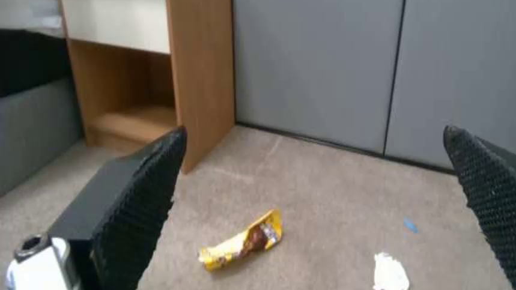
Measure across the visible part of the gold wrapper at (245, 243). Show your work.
Real size ≈ 18.5 cm
Opposite edges: (204, 266), (281, 223)
Size in the image = √((281 - 204)² + (266 - 223)²) = 88 px
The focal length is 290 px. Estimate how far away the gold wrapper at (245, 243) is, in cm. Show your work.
Depth = focal length × real size / size in the image = 290 × 18.5 / 88 = 61.0 cm
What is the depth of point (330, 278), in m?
0.607
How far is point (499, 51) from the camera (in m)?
0.773
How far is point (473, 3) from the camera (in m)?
0.763
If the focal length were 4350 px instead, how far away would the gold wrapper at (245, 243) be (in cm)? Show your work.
Depth = focal length × real size / size in the image = 4350 × 18.5 / 88 = 914.5 cm
